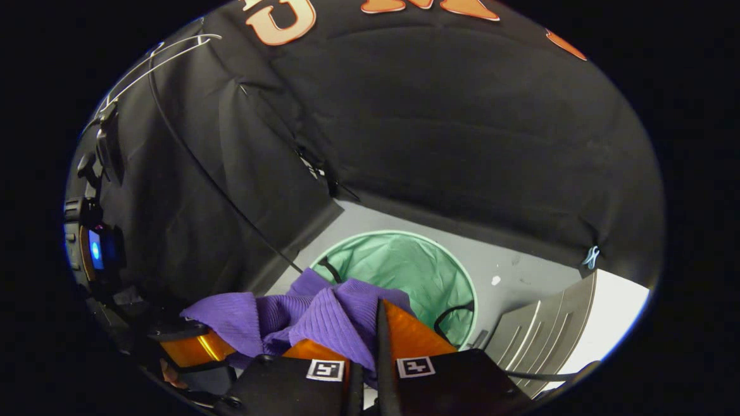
Looking at this photo, would you say point column 323, row 102 is nearer to the camera than point column 263, row 181? Yes.
What's nearer the camera in this picture, point column 303, row 260 or point column 513, row 321? Reply in plain English. Should be point column 513, row 321.
Estimate the real-world distance between point column 283, row 116 and point column 275, row 175. (in mm) Reply in plain English. They're about 316 millimetres apart.
At what distance from the camera does point column 283, row 116 appear? (in mm) Reply in plain English. It's 780 millimetres away.
How much distance separates the camera from point column 275, row 175? (in mm) Reply in plain English. It's 842 millimetres away.
